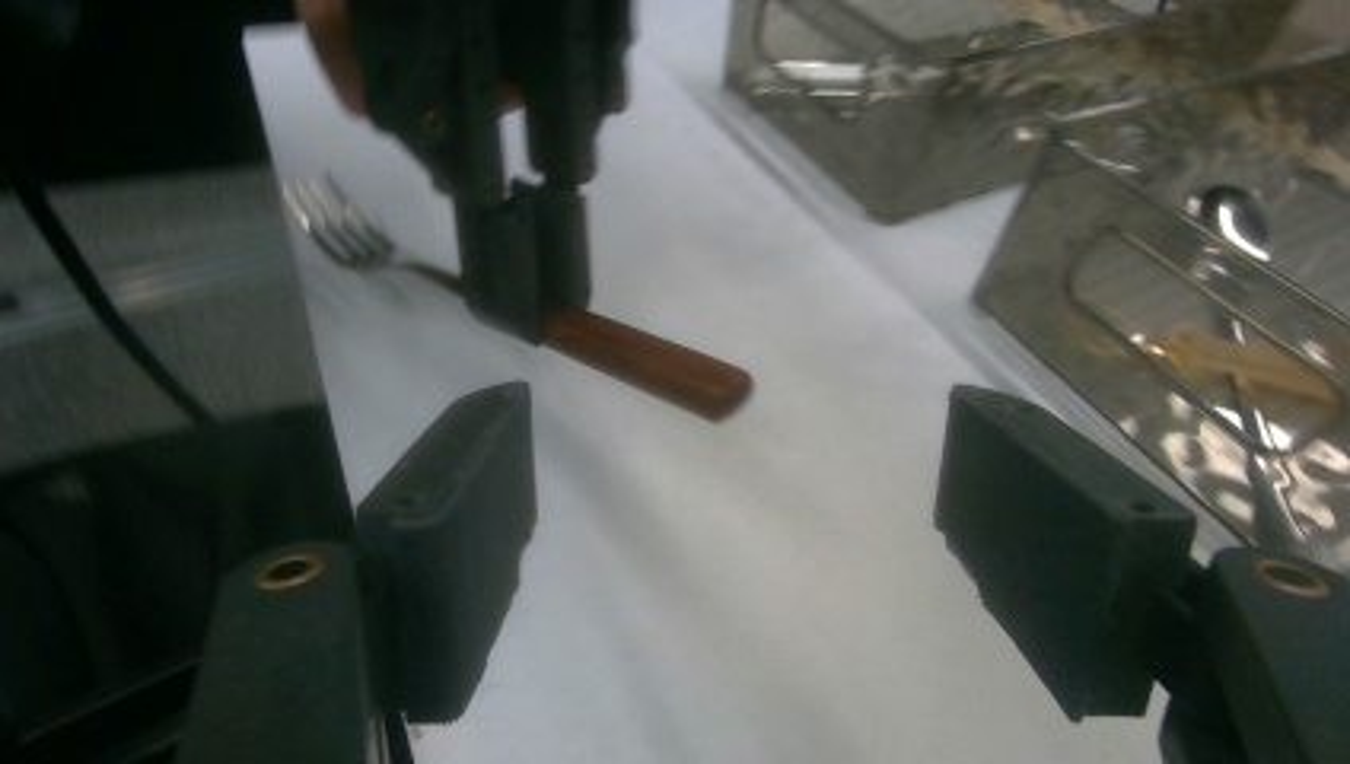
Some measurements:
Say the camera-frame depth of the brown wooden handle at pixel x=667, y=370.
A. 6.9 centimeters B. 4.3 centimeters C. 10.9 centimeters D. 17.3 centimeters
D.

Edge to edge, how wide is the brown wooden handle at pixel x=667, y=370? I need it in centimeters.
1.3 centimeters.

